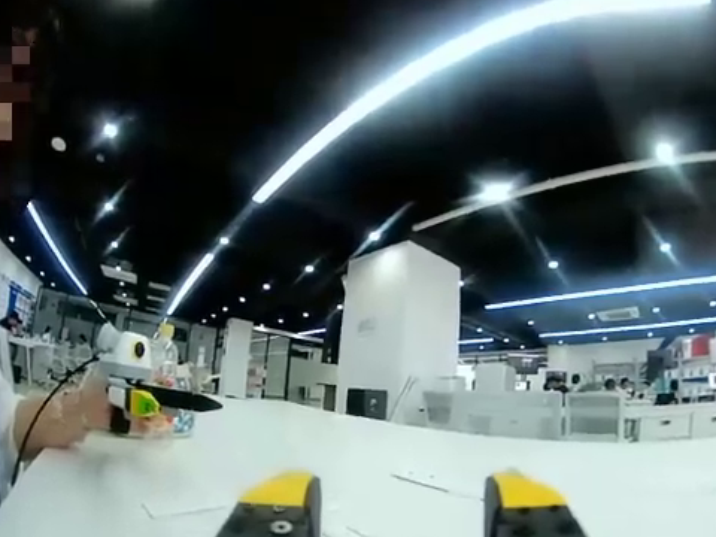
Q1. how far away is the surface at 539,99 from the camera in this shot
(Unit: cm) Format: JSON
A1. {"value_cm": 178}

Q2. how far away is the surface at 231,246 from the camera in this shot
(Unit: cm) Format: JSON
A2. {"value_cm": 433}

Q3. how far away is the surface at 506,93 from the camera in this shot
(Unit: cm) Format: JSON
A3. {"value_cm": 184}

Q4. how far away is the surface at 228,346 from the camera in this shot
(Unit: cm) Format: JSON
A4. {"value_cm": 508}

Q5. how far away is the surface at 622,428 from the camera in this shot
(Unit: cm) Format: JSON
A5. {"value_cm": 120}

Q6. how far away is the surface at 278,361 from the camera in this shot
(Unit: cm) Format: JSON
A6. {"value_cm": 496}

